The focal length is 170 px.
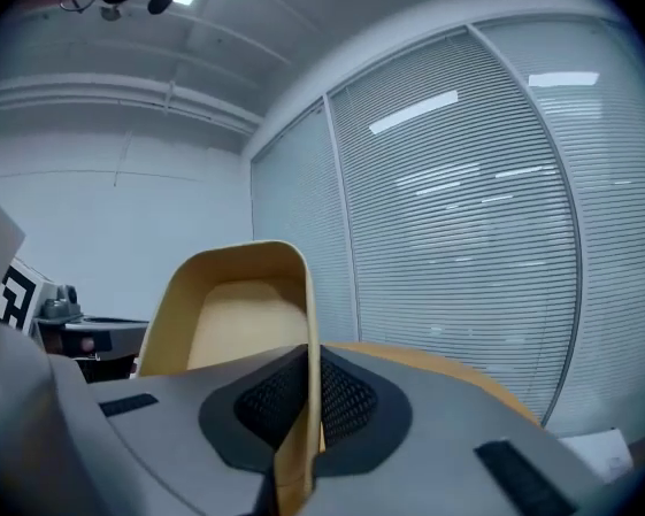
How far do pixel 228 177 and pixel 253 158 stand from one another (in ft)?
1.092

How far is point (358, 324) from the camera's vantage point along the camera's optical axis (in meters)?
0.871

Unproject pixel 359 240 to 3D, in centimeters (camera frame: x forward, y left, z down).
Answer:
(86.4, -18.6, -8.7)

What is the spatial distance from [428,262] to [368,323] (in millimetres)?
414

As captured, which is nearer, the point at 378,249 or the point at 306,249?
the point at 378,249

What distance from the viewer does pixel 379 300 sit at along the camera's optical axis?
0.799 m

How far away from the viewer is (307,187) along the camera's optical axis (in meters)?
1.081

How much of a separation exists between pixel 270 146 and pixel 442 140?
133.6 centimetres

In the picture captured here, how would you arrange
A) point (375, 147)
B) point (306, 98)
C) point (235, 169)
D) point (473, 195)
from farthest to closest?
point (235, 169)
point (306, 98)
point (375, 147)
point (473, 195)

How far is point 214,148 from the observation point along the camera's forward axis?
145.3 cm

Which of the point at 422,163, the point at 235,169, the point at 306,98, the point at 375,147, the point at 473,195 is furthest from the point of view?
the point at 235,169

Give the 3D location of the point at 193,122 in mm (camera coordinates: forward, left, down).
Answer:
(1290, 1353, -1445)

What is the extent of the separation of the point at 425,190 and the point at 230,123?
1.764 meters

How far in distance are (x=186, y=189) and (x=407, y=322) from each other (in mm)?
1922

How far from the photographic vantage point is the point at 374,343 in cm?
80.9

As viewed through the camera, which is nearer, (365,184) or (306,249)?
(365,184)

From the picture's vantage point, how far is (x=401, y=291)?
733mm

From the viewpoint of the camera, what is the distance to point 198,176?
4.374 feet

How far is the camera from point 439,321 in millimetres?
626

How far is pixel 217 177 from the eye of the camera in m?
1.464

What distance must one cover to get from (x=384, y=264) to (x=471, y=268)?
36.6 cm

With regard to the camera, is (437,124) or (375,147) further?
(375,147)

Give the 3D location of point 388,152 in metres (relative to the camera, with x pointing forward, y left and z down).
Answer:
(0.734, -0.318, -0.507)
